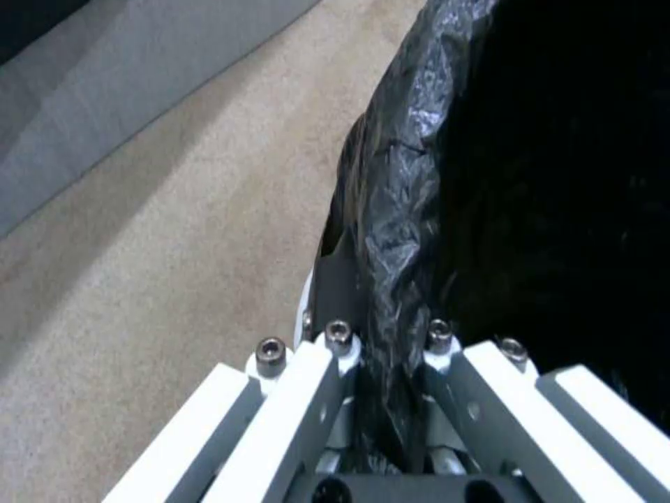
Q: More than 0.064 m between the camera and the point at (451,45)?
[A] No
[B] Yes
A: [B]
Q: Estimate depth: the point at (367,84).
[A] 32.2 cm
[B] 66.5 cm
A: [B]
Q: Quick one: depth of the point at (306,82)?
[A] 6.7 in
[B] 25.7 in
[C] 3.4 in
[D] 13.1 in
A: [B]
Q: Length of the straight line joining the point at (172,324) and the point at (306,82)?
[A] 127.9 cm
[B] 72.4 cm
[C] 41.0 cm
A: [C]
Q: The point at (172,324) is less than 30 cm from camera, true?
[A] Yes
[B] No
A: [B]
